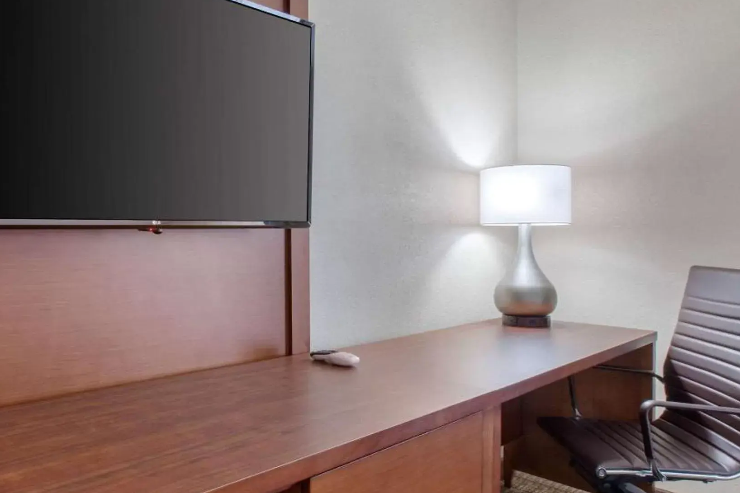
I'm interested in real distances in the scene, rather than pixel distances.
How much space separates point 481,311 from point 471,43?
1247 mm

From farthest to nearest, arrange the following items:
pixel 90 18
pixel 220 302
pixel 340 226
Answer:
pixel 340 226 > pixel 220 302 > pixel 90 18

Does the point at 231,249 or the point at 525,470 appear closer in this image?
the point at 231,249

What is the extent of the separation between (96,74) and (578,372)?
187cm

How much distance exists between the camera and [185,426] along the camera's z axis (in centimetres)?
114

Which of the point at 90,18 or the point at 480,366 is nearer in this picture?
the point at 90,18

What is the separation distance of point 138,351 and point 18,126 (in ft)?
2.00

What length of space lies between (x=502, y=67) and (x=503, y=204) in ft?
2.86

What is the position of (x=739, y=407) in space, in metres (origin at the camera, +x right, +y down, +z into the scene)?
(1.10, 0.48, 2.04)

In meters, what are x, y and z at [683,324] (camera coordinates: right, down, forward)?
(1.14, 0.28, 2.45)

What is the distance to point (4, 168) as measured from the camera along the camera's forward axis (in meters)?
1.10

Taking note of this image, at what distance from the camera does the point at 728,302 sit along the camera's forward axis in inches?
88.4

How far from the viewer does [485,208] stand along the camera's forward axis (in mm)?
2692

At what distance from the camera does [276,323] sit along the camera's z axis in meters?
1.83

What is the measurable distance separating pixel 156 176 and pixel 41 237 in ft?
0.96

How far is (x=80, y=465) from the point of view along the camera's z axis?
3.01 ft

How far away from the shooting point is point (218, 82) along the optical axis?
1501 millimetres

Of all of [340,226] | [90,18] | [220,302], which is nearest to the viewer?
[90,18]

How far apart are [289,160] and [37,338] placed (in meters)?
0.82

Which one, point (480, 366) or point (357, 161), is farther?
point (357, 161)

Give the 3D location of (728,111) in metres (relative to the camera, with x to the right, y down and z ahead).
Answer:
(1.43, -0.56, 2.65)

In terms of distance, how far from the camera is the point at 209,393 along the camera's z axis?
138 cm

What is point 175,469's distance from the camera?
93 cm
